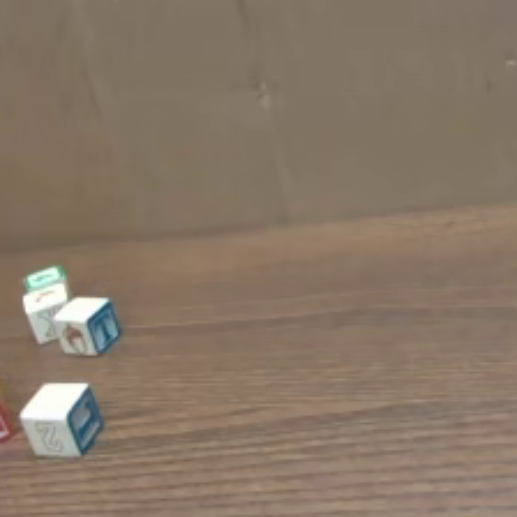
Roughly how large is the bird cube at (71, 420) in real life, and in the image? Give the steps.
True size ≈ 4.5 cm
Edges: (21, 420), (102, 420)
Size in the image = 102 - 21 = 81 px
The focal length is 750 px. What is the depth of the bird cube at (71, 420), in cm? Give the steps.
Depth = focal length · true size / size in the image = 750 · 4.5 / 81 = 41.7 cm
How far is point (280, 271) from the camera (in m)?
0.582
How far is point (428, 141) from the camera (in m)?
0.603
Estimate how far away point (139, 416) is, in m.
0.447
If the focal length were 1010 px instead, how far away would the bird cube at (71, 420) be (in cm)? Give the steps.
Depth = focal length · true size / size in the image = 1010 · 4.5 / 81 = 56.1 cm
